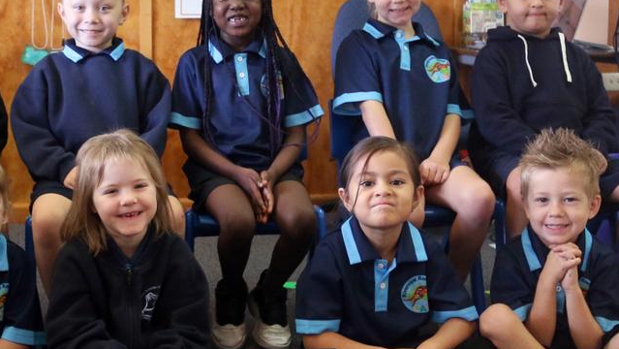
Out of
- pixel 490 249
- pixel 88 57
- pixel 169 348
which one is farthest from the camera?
pixel 490 249

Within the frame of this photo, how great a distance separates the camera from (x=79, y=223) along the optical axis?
198 centimetres

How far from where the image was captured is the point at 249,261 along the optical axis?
11.1ft

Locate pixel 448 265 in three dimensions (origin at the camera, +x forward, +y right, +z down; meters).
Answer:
(2.11, 0.27, 0.18)

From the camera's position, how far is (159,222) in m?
2.02

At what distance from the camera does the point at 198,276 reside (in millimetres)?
2029

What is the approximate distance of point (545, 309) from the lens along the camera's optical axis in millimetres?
2090

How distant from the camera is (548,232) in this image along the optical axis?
2.12 metres

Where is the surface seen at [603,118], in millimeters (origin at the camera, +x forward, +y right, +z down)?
(2788, 756, -145)

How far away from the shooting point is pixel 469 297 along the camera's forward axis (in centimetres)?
211

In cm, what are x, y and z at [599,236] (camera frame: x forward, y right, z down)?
(258, 69, 15)

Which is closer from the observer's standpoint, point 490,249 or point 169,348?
point 169,348

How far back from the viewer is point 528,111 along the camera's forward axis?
107 inches

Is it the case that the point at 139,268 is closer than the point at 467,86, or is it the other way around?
the point at 139,268

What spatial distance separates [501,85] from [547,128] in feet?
0.62

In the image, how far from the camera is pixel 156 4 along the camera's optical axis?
3.67m

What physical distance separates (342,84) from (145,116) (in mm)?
517

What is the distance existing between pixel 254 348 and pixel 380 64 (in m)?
0.79

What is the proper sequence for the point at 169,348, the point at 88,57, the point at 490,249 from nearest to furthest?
the point at 169,348, the point at 88,57, the point at 490,249

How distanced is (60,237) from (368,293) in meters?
0.64

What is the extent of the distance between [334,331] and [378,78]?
86cm

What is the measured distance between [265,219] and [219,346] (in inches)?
13.1

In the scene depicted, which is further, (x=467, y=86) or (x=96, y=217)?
(x=467, y=86)
